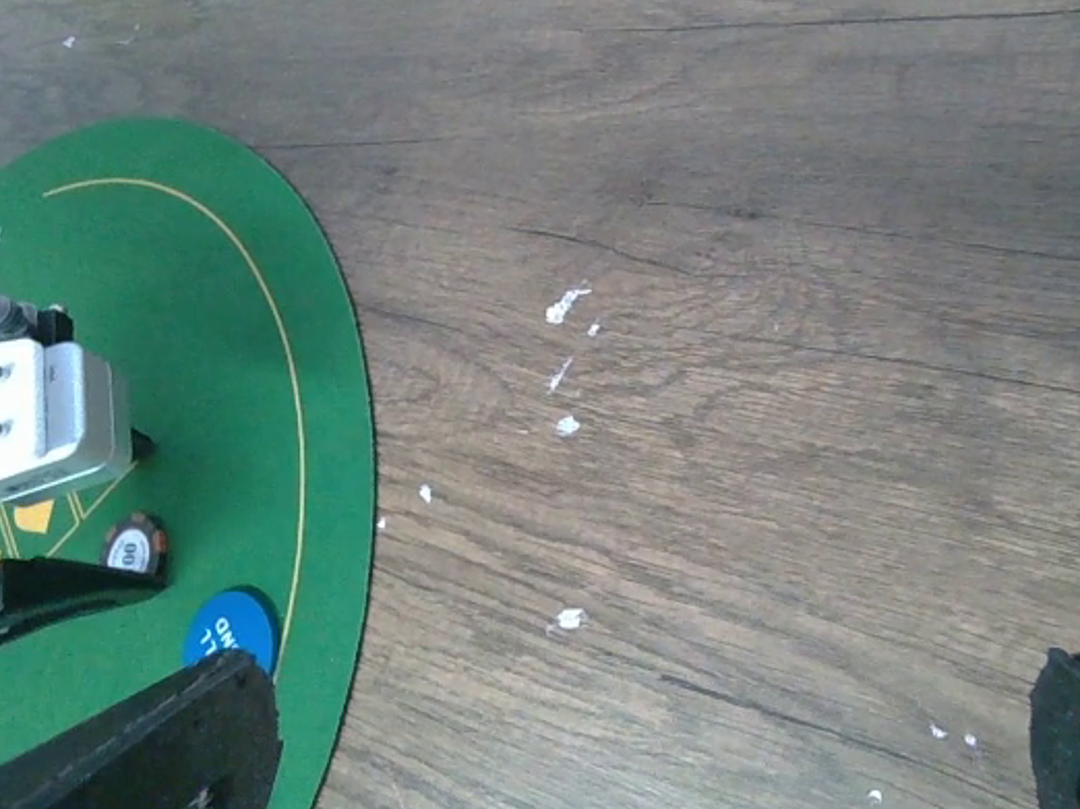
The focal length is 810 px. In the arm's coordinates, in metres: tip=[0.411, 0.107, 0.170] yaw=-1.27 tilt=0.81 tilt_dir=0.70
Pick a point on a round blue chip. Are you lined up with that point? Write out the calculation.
Round blue chip: at (234, 617)
Going straight down, the gripper lands at: (855, 671)
Gap right in the image ≈ -0.241 m
Gap up in the image ≈ 0.016 m
Image right, in the arm's axes = (cos(yaw), sin(yaw)) = (cos(-1.27), sin(-1.27)) = (0.296, -0.955)
Image up, in the arm's axes = (-sin(yaw), cos(yaw)) = (0.955, 0.296)
Move = gap right × image right + gap up × image up = -0.241 × (0.296, -0.955) + 0.016 × (0.955, 0.296) = (-0.056, 0.235) m
New position = tip + move = (0.411, 0.107) + (-0.056, 0.235) = (0.355, 0.342) m
Distance to move = √((-0.056)² + 0.235²) = 0.242 m
Lined up (within 0.02 m)? 0.242 ≥ 0.02, so no
